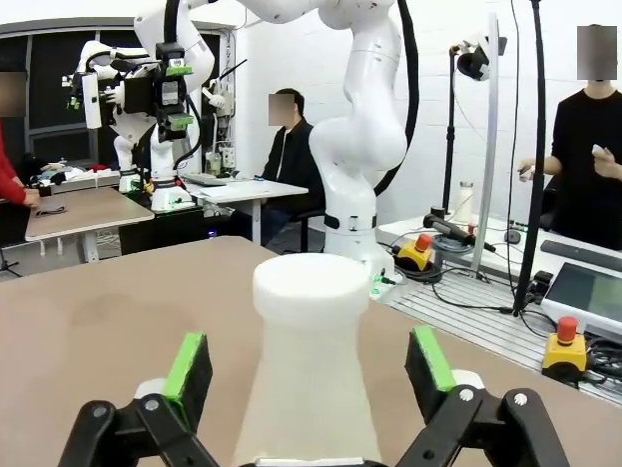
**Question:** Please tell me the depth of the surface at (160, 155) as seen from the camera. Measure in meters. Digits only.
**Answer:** 1.605

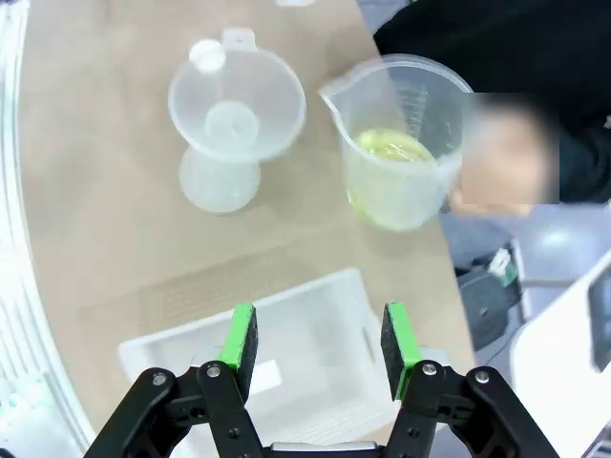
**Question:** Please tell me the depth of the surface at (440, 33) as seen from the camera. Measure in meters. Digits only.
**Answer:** 0.461

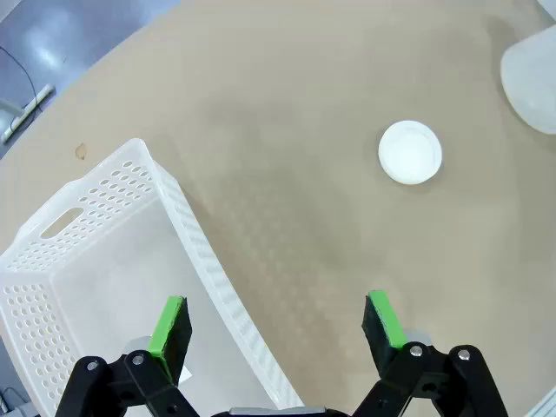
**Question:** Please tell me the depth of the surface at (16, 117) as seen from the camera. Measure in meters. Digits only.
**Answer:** 1.320

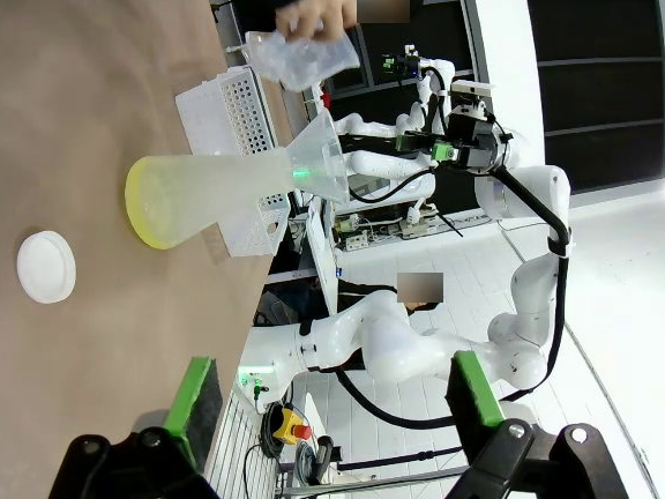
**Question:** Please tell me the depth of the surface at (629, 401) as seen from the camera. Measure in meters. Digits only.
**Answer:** 2.392

